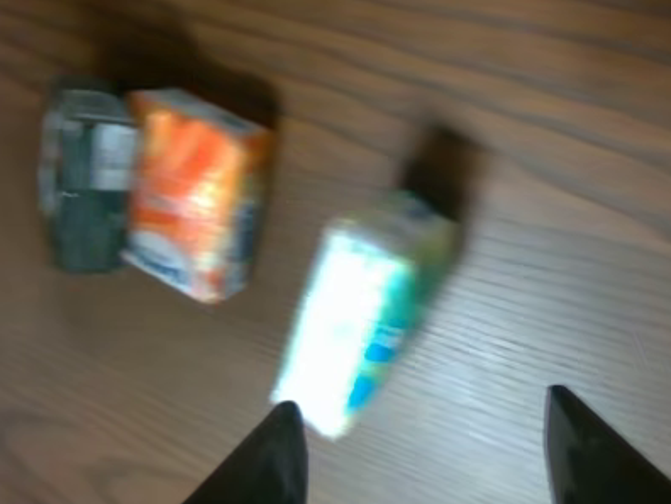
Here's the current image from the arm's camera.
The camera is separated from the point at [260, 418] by 273 mm.
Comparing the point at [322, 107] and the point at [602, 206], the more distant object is the point at [322, 107].
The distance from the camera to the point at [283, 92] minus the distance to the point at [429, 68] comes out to 29 mm.
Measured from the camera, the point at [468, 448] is 224 mm away.
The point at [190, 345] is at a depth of 281 mm.
